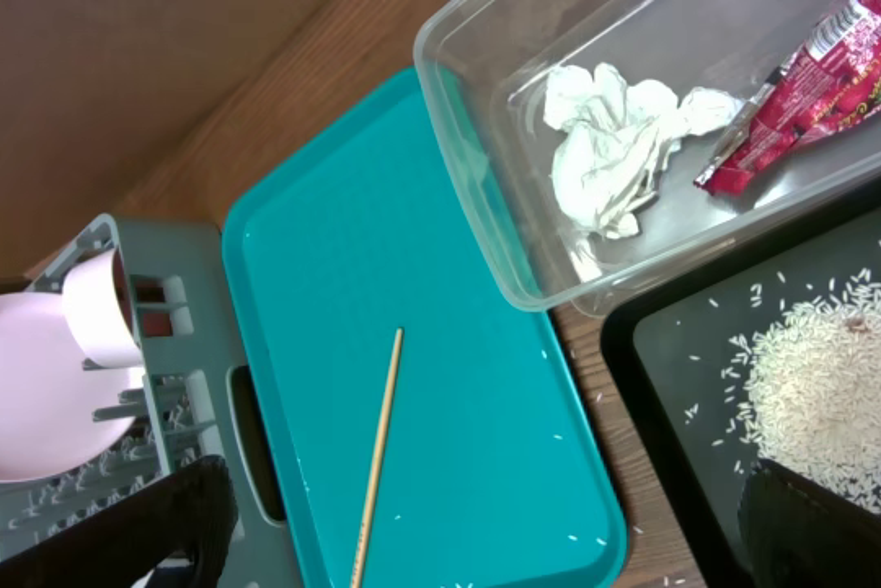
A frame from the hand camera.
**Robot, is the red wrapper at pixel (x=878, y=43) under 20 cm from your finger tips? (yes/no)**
no

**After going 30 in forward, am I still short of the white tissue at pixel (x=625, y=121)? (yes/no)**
no

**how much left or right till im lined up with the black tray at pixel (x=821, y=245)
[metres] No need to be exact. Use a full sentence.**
For the fingers to line up with the black tray at pixel (x=821, y=245), the hand should shift 0.19 m right.

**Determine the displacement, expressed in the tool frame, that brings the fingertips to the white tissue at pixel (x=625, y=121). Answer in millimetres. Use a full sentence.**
Measured from the fingertips in the gripper's own frame, the white tissue at pixel (x=625, y=121) lies 87 mm right, 30 mm up and 277 mm forward.

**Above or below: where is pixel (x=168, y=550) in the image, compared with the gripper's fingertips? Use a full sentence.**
In the image, pixel (x=168, y=550) is below the gripper's fingertips.

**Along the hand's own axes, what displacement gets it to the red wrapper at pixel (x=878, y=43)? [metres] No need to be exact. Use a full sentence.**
The TCP reaches the red wrapper at pixel (x=878, y=43) after a tool-frame translation of 0.20 m right, 0.08 m up and 0.23 m forward.

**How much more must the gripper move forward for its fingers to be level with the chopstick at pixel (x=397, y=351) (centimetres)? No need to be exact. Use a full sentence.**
The axial distance from the jaws to the chopstick at pixel (x=397, y=351) is 30 cm.

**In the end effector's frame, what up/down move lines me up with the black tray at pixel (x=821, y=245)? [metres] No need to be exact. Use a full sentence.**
The TCP, moving up or down in the end effector's frame to center on the black tray at pixel (x=821, y=245), needs to go 0.03 m down.

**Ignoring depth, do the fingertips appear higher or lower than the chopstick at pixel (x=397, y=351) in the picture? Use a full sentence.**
In the picture, the fingertips appear lower than the chopstick at pixel (x=397, y=351).

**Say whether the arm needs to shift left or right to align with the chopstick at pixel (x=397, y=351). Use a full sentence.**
The chopstick at pixel (x=397, y=351) lies to the gripper's left.

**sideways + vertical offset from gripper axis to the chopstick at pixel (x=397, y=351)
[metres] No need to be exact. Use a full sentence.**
The sideways and vertical offset from the gripper's axis to the chopstick at pixel (x=397, y=351) is 0.07 m left and 0.16 m down.

